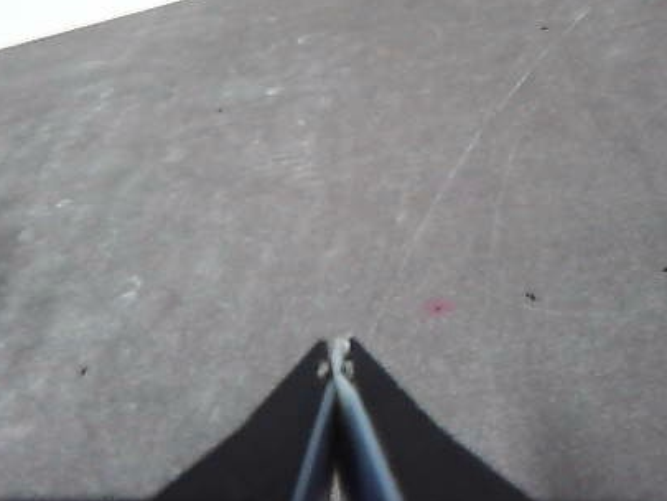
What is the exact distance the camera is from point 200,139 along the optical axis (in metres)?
0.479

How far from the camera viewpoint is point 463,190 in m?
0.356

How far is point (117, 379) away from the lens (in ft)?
1.050

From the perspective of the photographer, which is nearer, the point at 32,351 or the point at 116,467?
the point at 116,467

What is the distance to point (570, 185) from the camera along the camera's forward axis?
1.100ft

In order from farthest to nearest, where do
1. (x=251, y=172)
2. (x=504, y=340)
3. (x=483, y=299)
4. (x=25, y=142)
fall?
(x=25, y=142) > (x=251, y=172) > (x=483, y=299) > (x=504, y=340)

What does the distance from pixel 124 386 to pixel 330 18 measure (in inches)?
14.67

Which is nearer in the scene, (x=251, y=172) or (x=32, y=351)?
(x=32, y=351)

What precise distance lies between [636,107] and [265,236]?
196mm

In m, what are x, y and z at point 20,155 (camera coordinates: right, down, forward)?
(-0.226, -0.069, 0.537)

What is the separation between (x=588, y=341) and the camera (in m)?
0.265

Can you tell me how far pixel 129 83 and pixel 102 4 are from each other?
207 mm

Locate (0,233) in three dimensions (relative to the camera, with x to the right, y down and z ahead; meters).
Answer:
(-0.201, -0.011, 0.452)

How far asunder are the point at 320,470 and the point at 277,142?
354 mm

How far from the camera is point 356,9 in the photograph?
0.588 meters

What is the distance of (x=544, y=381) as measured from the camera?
257mm

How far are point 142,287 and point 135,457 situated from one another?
4.12 inches

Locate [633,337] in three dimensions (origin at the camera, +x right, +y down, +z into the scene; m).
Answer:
(0.105, 0.030, 0.261)

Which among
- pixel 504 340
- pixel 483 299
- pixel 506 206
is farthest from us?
pixel 506 206

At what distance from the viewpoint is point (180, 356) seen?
1.051ft

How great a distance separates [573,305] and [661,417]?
0.057 m

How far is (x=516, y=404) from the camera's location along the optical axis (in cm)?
25.3

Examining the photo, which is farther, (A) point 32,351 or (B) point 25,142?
(B) point 25,142
